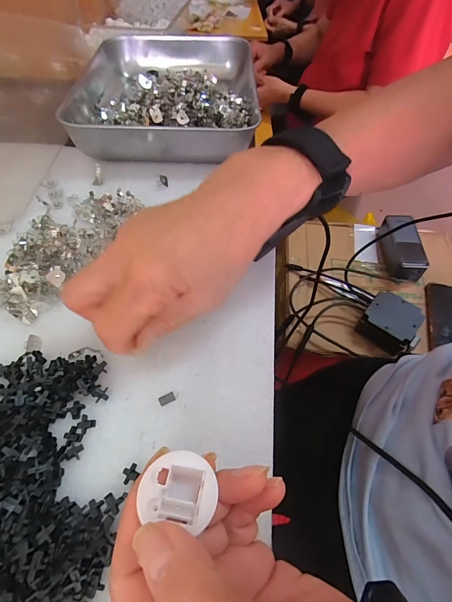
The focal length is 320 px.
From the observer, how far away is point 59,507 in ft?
0.570

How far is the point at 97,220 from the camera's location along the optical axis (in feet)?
0.940

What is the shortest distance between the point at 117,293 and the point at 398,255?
585mm

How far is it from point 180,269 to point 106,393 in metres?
0.104

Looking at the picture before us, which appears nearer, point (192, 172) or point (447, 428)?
point (447, 428)

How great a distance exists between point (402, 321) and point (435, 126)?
355 millimetres

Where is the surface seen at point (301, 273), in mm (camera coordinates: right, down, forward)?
(142, -51, 597)

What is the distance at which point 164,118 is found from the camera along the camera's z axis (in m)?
0.323

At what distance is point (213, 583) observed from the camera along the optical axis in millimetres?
106

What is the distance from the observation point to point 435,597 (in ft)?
0.727

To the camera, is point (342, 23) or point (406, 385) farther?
point (342, 23)

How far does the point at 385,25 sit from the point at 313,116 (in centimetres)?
22.4

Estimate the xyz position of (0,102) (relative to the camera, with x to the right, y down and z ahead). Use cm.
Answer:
(-24.8, -21.9, 34.7)

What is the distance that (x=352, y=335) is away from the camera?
548 millimetres

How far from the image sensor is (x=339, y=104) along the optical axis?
2.559 feet

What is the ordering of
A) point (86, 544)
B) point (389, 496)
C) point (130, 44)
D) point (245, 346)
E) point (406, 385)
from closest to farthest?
point (86, 544) < point (245, 346) < point (389, 496) < point (406, 385) < point (130, 44)

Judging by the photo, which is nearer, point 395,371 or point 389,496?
point 389,496

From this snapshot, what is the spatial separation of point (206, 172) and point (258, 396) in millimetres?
237

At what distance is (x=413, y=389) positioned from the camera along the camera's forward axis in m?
0.307

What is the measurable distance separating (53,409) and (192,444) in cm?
8.7

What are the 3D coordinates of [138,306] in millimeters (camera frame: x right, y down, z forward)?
(-45, 3, 167)

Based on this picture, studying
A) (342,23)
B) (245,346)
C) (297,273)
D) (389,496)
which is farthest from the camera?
(342,23)

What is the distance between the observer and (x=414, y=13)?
0.640 metres
